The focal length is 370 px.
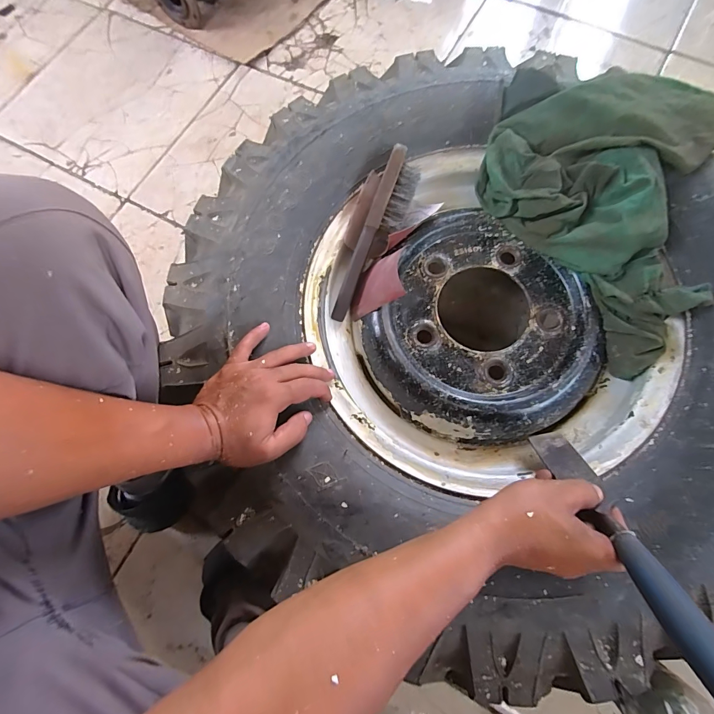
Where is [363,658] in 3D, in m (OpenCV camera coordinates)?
(0.004, 0.179, 0.224)

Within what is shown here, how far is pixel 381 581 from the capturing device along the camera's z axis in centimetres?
26.1

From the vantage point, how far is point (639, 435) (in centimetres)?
39.9

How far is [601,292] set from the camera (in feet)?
1.40

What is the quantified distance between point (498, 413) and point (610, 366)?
0.15 metres

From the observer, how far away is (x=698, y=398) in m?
0.39

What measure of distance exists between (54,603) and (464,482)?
1.152 feet

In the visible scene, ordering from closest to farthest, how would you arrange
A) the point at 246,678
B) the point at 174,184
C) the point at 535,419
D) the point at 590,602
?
the point at 246,678
the point at 590,602
the point at 535,419
the point at 174,184

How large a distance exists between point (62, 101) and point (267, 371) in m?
0.90

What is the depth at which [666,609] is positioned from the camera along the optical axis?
0.778 ft

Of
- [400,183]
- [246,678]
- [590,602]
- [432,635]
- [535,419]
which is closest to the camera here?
[246,678]

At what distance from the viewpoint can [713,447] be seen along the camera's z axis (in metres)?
0.36

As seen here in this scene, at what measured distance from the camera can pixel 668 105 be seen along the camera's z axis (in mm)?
449

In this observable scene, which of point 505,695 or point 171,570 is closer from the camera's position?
point 505,695

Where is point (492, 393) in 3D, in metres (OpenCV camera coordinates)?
(0.161, 0.044, 0.441)

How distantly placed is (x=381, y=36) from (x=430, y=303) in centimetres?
72.8

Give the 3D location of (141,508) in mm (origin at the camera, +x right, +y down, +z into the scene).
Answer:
(-290, 204, 512)

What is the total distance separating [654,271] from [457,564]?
0.39 metres

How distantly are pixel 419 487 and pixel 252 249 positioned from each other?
1.082ft

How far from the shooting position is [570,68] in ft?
1.70

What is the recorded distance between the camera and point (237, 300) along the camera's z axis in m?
0.43

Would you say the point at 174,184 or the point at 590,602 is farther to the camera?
the point at 174,184

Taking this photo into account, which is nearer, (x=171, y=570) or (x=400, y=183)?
(x=400, y=183)
